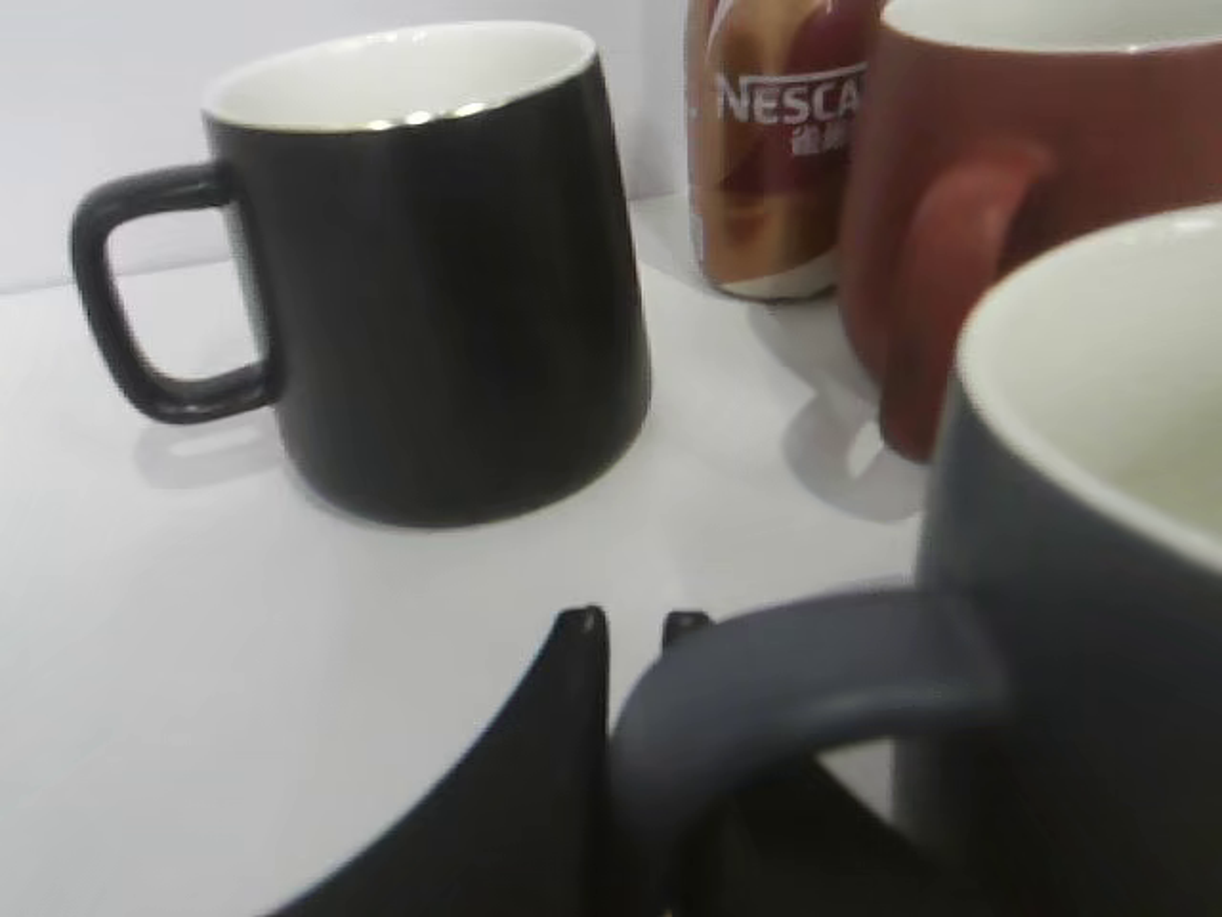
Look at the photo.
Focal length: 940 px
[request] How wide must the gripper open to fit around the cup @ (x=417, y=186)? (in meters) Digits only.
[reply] 0.111
